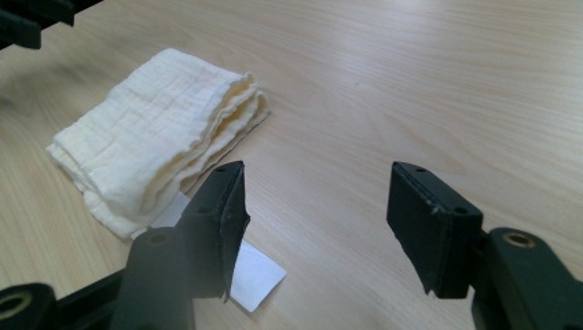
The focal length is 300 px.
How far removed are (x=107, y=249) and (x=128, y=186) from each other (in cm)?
4.3

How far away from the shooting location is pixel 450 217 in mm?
68

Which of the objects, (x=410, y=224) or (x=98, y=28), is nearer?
(x=410, y=224)

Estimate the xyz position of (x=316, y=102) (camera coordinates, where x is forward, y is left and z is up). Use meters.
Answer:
(0.245, -0.021, 0.051)

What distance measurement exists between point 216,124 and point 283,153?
52 mm

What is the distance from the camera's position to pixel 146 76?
26.1 cm

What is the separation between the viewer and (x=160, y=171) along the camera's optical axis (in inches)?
7.55

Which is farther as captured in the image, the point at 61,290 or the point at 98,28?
the point at 98,28

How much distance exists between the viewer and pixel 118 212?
0.645ft

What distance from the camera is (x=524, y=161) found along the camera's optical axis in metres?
0.178

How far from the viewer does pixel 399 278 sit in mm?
149

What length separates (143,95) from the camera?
0.248m

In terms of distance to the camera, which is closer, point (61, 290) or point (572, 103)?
point (61, 290)

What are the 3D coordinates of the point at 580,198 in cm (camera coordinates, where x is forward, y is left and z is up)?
(15.9, -15.5, -1.8)

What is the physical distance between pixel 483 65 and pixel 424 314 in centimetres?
20.3

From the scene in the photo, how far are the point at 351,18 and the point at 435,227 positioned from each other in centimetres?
30.6

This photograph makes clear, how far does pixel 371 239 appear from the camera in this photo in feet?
0.539

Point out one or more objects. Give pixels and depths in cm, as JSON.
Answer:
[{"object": "cloth", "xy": [161, 138], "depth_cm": 22.5}, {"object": "label", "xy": [250, 275], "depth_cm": 16.2}]
